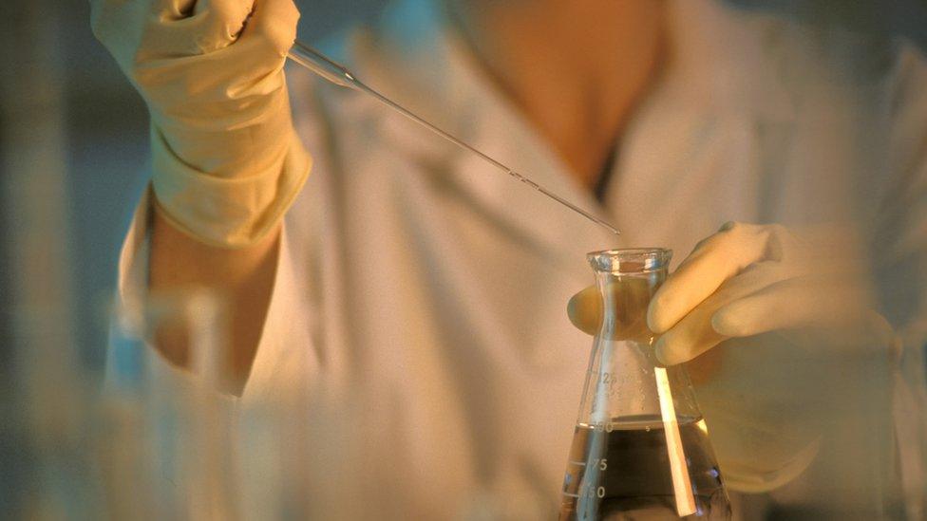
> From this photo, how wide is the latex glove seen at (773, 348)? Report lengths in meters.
Approximately 0.089 metres.
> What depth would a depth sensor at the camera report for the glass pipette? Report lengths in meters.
Approximately 0.597 metres.
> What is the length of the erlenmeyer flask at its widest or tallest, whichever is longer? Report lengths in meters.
Approximately 0.099 metres.
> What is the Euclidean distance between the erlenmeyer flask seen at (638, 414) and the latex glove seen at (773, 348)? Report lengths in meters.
Approximately 0.118 metres.
